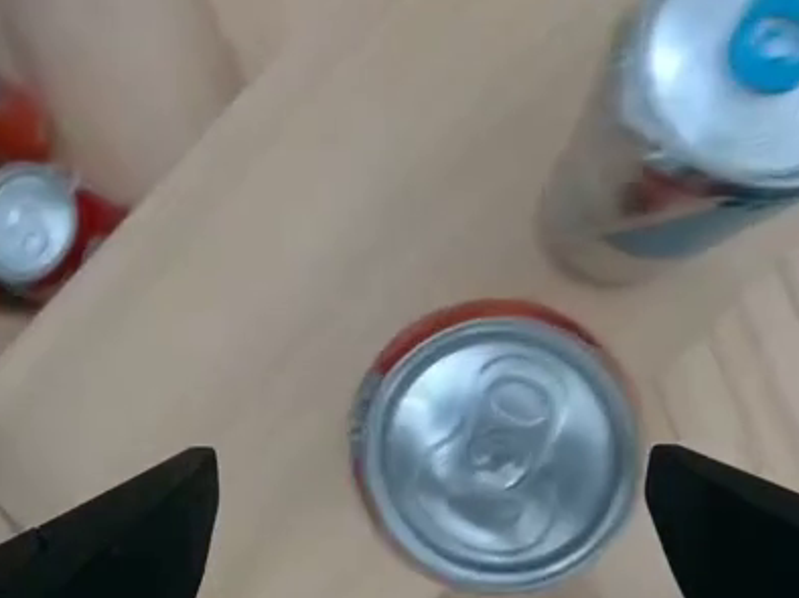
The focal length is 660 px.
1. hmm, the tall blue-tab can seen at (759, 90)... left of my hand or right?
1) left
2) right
2) right
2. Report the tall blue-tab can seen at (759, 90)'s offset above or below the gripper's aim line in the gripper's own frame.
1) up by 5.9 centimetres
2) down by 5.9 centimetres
1) up by 5.9 centimetres
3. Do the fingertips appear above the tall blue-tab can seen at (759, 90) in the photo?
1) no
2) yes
1) no
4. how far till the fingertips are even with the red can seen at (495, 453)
2.1 centimetres
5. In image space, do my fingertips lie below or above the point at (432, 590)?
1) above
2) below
1) above
